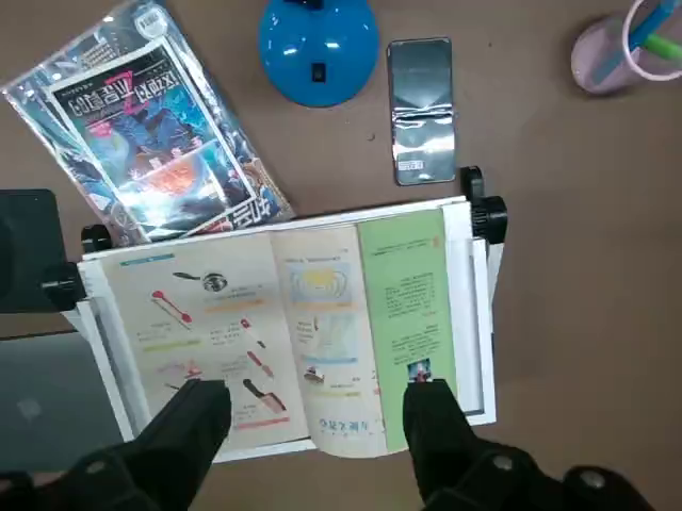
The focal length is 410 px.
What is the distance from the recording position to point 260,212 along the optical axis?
51.9cm

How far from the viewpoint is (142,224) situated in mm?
486

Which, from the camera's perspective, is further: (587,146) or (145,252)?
(587,146)

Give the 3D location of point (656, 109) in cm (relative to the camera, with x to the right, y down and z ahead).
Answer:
(38.9, -18.8, 50.8)

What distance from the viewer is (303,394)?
44.2 centimetres

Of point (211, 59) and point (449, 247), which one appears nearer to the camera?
point (449, 247)

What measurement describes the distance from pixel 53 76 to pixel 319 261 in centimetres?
38.9

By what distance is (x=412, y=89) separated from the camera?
49.1cm

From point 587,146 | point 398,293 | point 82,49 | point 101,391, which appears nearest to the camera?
point 398,293

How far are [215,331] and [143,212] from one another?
0.176 meters

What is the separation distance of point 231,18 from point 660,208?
0.588 metres

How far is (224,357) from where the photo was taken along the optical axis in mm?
436

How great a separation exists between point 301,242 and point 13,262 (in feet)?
1.370

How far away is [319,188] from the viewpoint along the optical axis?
0.522m

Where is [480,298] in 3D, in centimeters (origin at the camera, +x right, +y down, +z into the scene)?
(14.1, 4.0, 42.7)

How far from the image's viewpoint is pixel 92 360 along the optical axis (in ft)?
1.843

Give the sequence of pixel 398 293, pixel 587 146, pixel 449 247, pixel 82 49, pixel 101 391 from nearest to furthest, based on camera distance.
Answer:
pixel 398 293 < pixel 449 247 < pixel 82 49 < pixel 587 146 < pixel 101 391

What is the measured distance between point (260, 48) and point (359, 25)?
0.117 metres

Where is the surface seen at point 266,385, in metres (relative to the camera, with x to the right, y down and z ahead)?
(-0.084, 0.137, 0.445)

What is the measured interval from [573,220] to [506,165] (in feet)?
0.392

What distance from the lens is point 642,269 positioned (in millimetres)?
557

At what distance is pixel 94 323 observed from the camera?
420 millimetres
